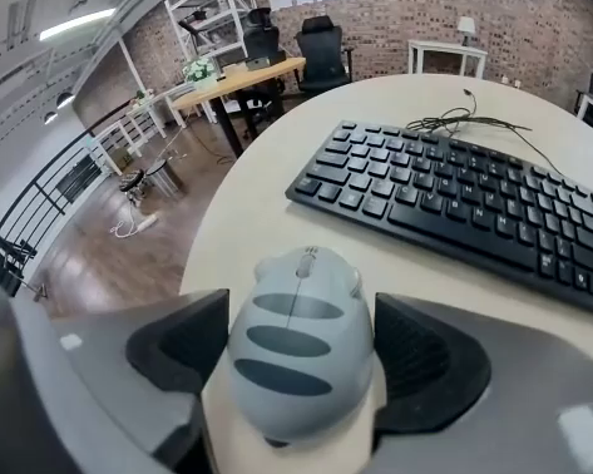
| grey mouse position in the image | [300, 356] |
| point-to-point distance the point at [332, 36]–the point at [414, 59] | 1.15 meters. |
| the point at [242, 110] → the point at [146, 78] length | 3.58 meters. |
